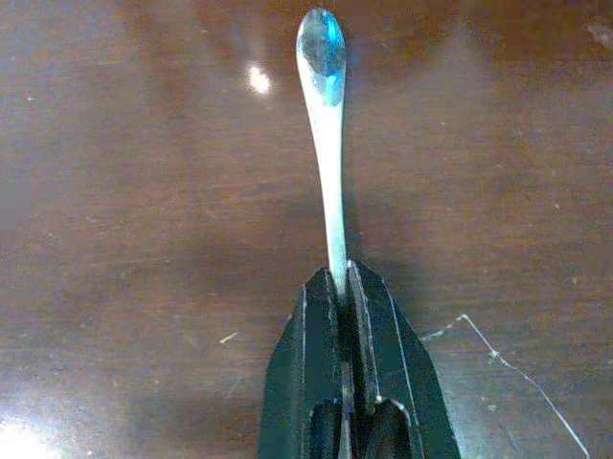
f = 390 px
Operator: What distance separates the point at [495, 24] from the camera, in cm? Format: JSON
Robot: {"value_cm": 12.8}
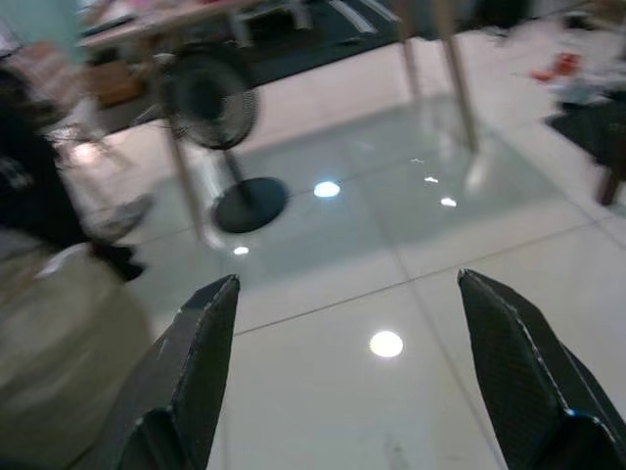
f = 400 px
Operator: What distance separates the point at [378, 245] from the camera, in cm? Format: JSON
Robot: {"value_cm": 112.9}
